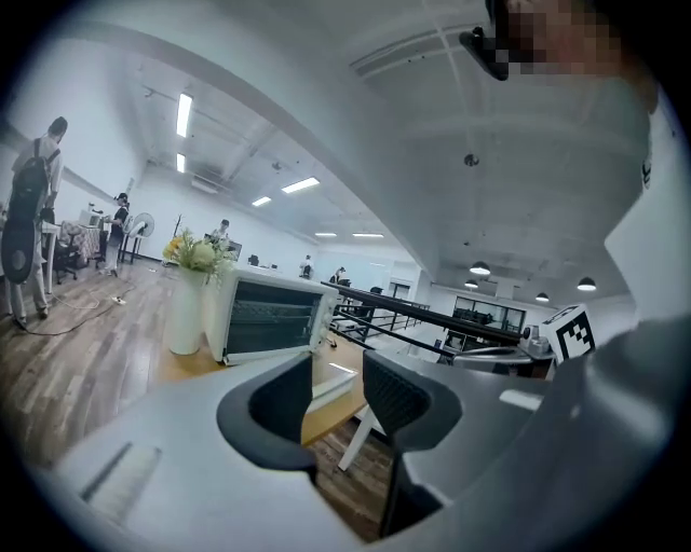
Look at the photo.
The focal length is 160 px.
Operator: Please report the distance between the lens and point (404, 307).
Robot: 1.097 m
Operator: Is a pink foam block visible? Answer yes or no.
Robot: no
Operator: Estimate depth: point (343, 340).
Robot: 0.861 m
